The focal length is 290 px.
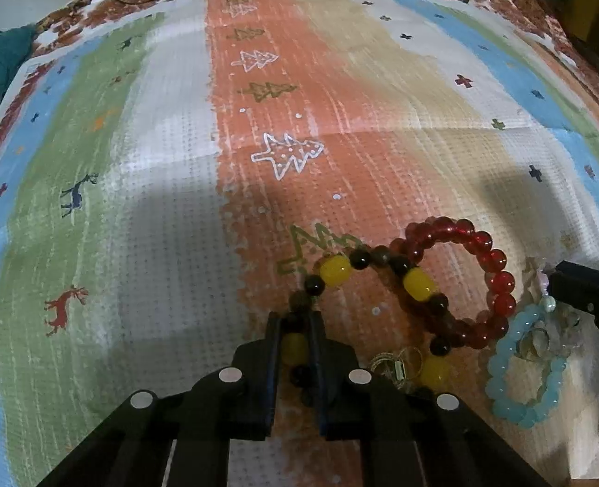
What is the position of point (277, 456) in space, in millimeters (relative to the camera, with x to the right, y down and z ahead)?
(-9, 85, 91)

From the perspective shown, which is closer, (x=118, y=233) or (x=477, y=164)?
(x=118, y=233)

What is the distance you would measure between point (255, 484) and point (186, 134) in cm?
19.7

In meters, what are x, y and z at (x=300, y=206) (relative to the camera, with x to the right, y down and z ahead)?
(0.001, -0.019, 0.146)

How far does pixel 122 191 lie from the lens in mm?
148

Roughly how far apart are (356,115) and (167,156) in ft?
0.420

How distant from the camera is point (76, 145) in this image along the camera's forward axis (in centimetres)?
17.0

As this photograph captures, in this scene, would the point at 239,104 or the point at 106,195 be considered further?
the point at 239,104

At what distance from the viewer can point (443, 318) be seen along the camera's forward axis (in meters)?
0.114

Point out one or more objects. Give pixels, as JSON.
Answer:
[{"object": "yellow-and-dark bead bracelet", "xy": [417, 283]}, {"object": "red bead bracelet", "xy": [480, 266]}]

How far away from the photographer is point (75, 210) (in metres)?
0.142

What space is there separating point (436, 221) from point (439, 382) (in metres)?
0.082

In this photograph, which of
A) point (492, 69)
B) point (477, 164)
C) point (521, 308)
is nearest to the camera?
point (521, 308)

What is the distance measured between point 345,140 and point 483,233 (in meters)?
0.099

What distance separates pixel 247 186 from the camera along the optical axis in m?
0.151

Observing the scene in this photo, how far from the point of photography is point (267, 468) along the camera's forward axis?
88mm

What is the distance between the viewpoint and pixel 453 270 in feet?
0.433

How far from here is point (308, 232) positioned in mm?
139
